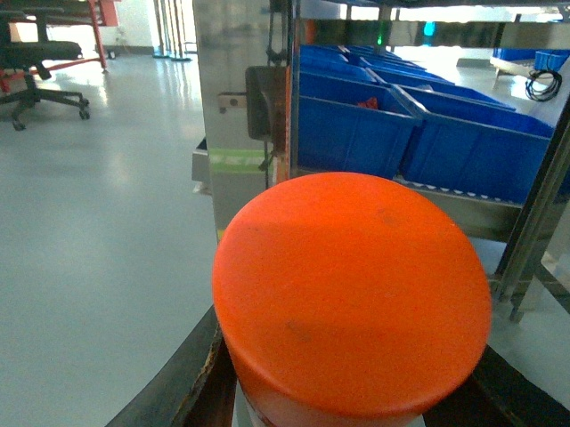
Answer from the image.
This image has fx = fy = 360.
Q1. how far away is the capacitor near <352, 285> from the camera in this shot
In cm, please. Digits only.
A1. 6.1

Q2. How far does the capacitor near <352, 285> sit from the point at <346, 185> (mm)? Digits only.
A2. 20

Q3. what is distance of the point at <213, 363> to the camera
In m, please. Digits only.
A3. 0.068

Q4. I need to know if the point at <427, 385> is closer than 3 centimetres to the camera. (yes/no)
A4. No.

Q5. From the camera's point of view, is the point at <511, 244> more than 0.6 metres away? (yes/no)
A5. Yes.

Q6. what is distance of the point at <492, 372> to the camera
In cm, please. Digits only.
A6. 6.9

